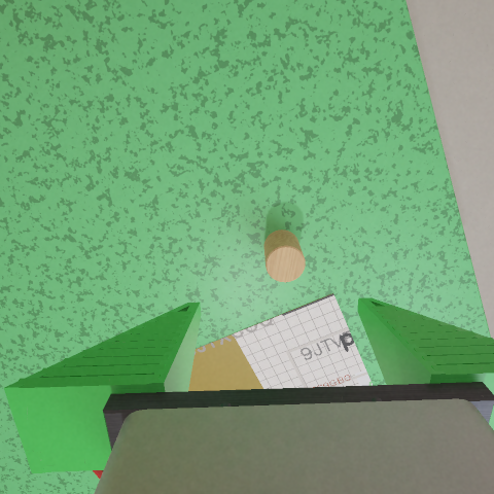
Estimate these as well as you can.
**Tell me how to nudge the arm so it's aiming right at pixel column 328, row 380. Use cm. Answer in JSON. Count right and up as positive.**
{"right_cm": 8.3, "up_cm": -23.7}

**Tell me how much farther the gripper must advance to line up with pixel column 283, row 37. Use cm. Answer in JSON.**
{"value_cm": 23.1}

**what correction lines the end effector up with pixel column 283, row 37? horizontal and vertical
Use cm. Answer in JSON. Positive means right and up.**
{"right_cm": 1.9, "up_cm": 13.6}

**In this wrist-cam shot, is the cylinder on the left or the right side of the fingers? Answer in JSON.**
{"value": "right"}

